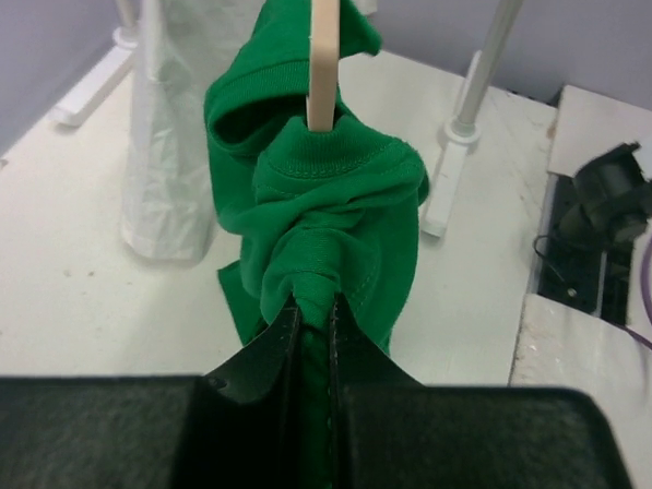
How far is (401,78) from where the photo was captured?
69.2 cm

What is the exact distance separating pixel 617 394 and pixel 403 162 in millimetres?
479

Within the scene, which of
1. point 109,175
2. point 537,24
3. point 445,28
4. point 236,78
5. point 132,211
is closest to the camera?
point 236,78

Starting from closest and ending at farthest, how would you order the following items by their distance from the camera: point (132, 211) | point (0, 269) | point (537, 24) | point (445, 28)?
1. point (132, 211)
2. point (0, 269)
3. point (537, 24)
4. point (445, 28)

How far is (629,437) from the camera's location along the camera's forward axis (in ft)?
1.438

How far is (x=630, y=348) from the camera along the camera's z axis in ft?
1.594

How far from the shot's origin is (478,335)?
1.610ft

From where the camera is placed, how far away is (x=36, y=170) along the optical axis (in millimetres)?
570

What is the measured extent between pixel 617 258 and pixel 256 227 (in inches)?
22.51

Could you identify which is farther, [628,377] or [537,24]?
[537,24]

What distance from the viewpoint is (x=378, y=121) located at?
642 millimetres

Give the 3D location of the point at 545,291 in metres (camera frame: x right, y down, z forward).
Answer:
(0.271, 0.059, 0.513)

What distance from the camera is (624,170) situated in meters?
0.422

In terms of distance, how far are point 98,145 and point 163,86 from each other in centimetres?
27.2

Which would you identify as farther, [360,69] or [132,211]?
[360,69]

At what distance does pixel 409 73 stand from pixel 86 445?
74.5 centimetres

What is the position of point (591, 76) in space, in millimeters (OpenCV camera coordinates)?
(424, -268, 664)

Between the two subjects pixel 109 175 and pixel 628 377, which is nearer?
pixel 628 377

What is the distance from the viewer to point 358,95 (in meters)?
0.667

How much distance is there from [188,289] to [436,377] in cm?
30.1

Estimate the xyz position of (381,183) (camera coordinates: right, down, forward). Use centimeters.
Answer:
(1.8, -2.0, 13.8)

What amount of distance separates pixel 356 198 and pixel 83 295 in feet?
1.516

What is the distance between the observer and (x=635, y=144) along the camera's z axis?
42.0 cm
